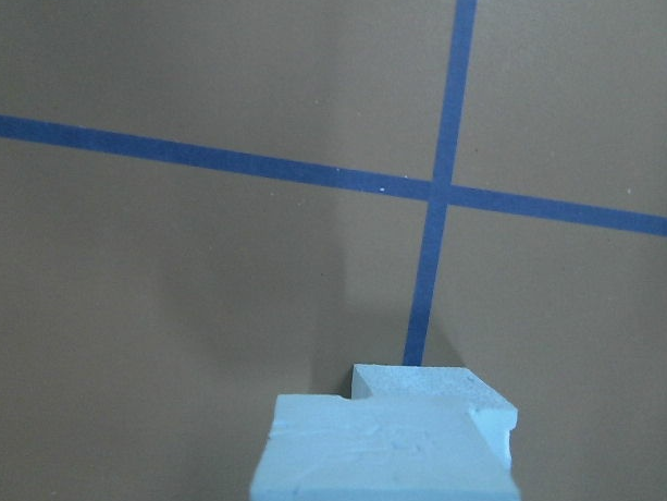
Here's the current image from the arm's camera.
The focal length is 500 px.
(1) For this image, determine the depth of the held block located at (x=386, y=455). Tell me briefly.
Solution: Looks like 4.7 in.
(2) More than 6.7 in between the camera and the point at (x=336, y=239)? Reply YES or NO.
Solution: YES
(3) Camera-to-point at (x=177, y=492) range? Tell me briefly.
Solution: Maybe 9.9 in.
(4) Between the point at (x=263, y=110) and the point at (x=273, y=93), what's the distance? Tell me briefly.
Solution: About 0.4 in, straight-line.
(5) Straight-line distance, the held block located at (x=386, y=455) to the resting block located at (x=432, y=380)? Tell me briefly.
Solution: ~4.6 in
